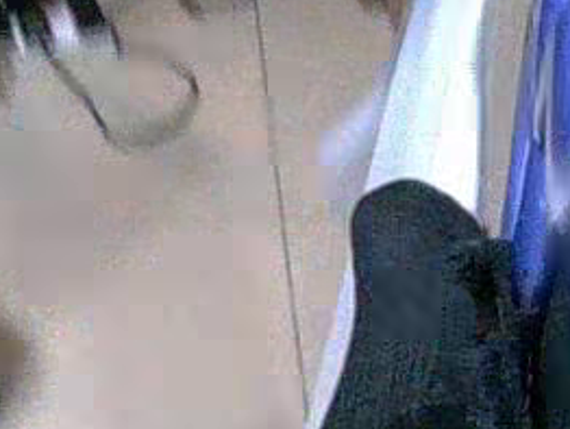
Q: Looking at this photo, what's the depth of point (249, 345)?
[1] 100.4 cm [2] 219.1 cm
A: [1] 100.4 cm
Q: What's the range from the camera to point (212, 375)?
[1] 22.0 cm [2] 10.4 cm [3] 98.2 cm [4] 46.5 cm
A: [3] 98.2 cm
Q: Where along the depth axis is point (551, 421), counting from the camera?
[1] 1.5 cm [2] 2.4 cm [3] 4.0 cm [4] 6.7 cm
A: [4] 6.7 cm
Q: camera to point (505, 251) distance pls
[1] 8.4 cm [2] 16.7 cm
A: [1] 8.4 cm
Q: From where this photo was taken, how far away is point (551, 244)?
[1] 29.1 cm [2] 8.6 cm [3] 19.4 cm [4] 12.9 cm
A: [2] 8.6 cm
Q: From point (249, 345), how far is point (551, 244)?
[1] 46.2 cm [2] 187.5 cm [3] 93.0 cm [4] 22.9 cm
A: [3] 93.0 cm
